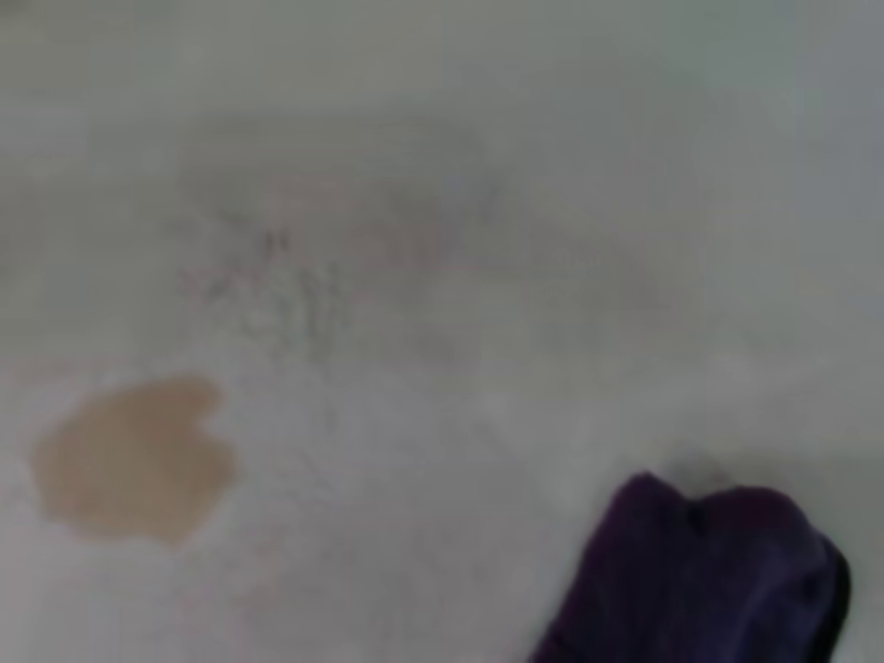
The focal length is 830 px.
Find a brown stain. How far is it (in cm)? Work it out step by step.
Location: (130, 468)
Opposite edges: (38, 491), (228, 448)
Span in pixels = √((228 − 38)² + (491 − 448)²) = 195 px
Real span ≈ 5.5 cm
Depth = focal length × real span ÷ span in pixels = 830 × 5.5 ÷ 195 = 23.4 cm
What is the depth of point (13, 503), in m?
0.24
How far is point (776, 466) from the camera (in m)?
0.26
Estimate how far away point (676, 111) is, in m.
0.31
